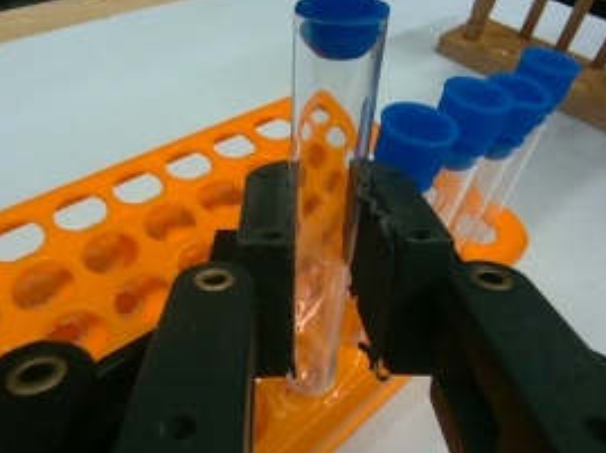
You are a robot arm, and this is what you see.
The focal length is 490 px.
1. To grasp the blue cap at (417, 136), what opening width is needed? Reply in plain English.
The real width of the blue cap at (417, 136) is roughly 0.5 inches.
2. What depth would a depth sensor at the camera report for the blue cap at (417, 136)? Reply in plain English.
From the look of it, the blue cap at (417, 136) is 3.6 inches from the camera.
